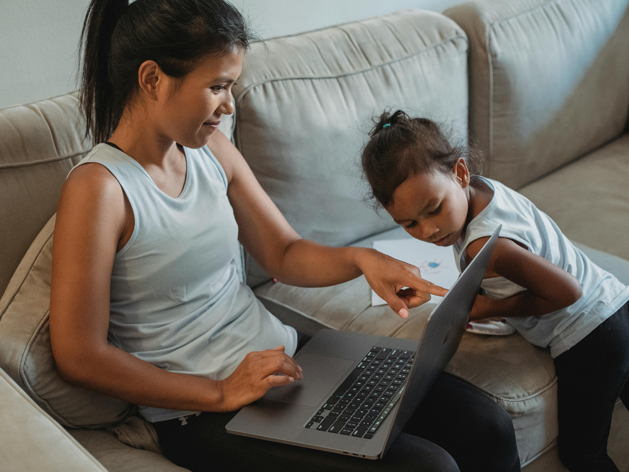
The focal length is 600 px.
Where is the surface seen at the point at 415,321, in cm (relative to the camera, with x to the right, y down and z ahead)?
(23, 19, 136)

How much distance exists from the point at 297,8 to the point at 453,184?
970 millimetres

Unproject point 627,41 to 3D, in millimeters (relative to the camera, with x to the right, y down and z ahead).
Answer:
(1078, -670, 2084)

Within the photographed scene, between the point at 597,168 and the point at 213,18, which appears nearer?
the point at 213,18

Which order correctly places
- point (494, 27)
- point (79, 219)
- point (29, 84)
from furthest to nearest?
point (494, 27), point (29, 84), point (79, 219)

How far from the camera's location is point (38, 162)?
116cm

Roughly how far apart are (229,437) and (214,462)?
6 cm

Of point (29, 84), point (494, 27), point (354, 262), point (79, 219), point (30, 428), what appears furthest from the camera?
point (494, 27)

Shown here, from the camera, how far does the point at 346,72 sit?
163cm

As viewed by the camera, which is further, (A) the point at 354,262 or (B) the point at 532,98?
(B) the point at 532,98

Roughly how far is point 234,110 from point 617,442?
3.67 ft

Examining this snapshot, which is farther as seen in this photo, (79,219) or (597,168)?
(597,168)

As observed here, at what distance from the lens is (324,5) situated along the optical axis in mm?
1903

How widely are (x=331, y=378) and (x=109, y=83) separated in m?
0.67

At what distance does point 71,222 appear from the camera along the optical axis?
3.10 feet

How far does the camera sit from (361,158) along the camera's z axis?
1.23 m

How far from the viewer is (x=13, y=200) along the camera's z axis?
112 cm

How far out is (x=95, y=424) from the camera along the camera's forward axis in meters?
1.07

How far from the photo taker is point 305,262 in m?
1.28

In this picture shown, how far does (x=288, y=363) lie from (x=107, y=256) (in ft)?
1.13

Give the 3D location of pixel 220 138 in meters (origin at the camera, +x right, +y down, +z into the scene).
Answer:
(-0.20, -0.21, 1.29)

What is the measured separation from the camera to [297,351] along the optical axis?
4.13 feet

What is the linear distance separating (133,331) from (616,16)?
1894 millimetres
